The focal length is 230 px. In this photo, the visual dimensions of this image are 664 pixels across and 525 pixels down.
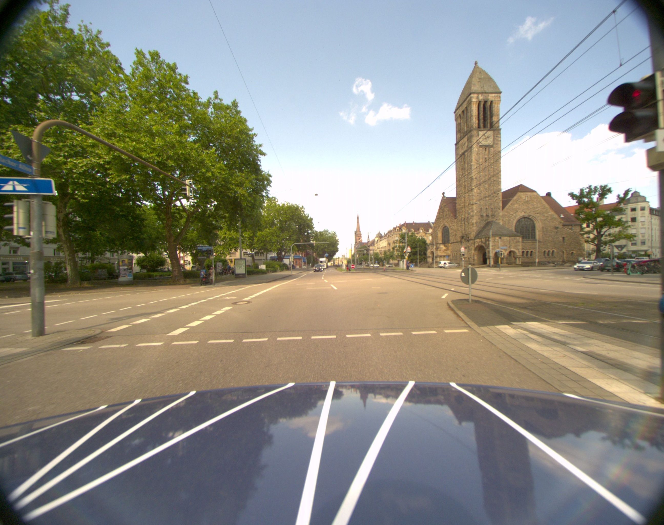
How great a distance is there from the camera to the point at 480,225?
55.0m

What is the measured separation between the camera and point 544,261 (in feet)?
186

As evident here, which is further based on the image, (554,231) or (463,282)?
(554,231)

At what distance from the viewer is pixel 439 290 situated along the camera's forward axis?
1269 centimetres

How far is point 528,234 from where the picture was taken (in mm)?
57703

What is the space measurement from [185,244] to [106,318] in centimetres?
6145

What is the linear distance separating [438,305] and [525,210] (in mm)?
66594

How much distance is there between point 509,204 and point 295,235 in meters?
53.3

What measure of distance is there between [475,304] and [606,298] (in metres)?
6.20

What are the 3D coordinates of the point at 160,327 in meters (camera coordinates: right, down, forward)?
(-4.89, 1.77, 6.61)

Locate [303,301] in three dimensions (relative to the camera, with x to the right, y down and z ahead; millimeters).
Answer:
(-1276, 1556, 9984)

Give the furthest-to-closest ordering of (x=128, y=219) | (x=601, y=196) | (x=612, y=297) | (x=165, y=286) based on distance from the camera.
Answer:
(x=601, y=196) > (x=128, y=219) > (x=165, y=286) > (x=612, y=297)

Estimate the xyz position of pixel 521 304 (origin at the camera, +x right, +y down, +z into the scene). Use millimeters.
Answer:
(6766, 1397, 8377)

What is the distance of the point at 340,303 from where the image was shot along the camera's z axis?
9.28 m

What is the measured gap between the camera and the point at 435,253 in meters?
63.4

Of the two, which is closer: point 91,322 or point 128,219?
point 91,322

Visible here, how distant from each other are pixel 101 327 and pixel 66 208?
22300mm

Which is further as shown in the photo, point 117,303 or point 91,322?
point 117,303

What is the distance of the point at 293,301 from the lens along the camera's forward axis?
32.4 feet

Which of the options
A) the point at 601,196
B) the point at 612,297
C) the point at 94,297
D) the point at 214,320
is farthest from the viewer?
the point at 601,196

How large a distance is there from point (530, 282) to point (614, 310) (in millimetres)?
10310

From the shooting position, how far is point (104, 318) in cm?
795

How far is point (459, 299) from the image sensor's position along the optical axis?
9.56m
